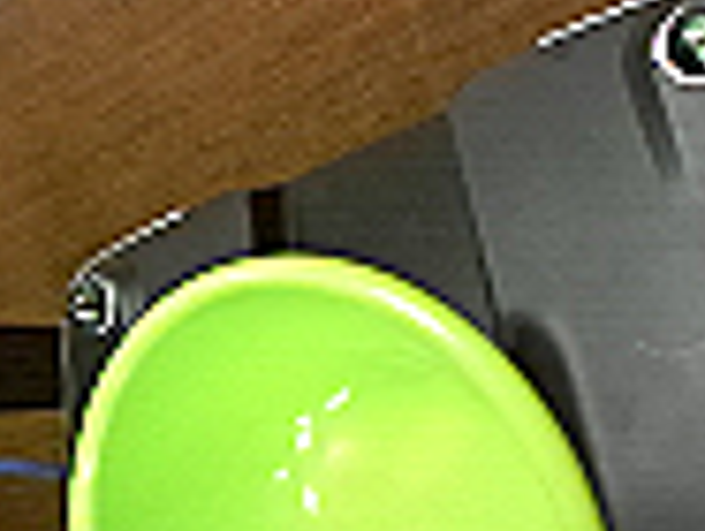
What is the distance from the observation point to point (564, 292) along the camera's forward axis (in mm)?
420

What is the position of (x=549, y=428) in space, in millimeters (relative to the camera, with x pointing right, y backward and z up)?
(39, -132, -33)

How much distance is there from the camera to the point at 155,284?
25.33 inches

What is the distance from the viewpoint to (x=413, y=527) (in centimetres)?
15.5

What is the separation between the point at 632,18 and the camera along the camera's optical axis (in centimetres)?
43.3

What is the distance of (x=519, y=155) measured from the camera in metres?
0.460

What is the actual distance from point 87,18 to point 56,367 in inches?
19.23

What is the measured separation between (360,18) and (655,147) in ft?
1.641

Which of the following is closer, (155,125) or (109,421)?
(109,421)

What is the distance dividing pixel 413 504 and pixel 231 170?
2.590ft

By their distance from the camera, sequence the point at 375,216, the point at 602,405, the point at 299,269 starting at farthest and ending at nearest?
the point at 375,216, the point at 602,405, the point at 299,269

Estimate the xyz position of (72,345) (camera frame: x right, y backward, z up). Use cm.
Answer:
(-25.6, -68.4, -7.5)

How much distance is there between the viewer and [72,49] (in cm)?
105.5

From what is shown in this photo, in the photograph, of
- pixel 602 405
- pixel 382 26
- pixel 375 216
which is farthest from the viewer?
pixel 382 26

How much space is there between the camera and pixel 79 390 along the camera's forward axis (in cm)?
66.7

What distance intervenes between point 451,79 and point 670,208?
15.71 inches

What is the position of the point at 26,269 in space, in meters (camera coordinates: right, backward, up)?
(-0.464, -1.080, -0.006)

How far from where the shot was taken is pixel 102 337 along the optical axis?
26.00 inches

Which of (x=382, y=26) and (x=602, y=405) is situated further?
(x=382, y=26)

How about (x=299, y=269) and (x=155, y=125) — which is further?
(x=155, y=125)

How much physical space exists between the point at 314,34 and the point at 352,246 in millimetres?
388

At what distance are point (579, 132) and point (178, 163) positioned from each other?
2.105ft

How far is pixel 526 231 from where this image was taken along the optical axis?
0.443m
